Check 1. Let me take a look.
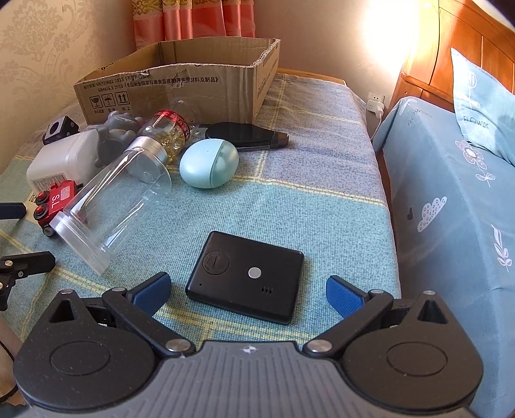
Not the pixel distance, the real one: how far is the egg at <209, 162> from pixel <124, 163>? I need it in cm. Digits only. 7.1
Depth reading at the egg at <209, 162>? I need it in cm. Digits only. 19.2
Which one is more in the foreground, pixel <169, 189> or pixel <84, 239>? pixel <84, 239>
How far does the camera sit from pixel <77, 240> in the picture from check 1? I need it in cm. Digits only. 11.7
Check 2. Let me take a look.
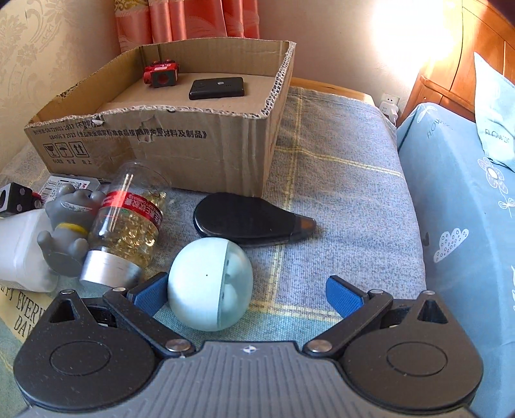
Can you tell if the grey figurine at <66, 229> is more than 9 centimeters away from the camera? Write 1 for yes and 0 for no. 1
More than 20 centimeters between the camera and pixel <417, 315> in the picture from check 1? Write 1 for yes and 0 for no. 0
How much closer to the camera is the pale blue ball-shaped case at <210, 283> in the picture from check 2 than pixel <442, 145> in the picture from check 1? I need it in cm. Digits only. 38.3
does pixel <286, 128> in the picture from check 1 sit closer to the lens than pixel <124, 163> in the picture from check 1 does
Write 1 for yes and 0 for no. 0
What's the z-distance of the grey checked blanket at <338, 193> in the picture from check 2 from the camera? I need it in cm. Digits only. 19.7
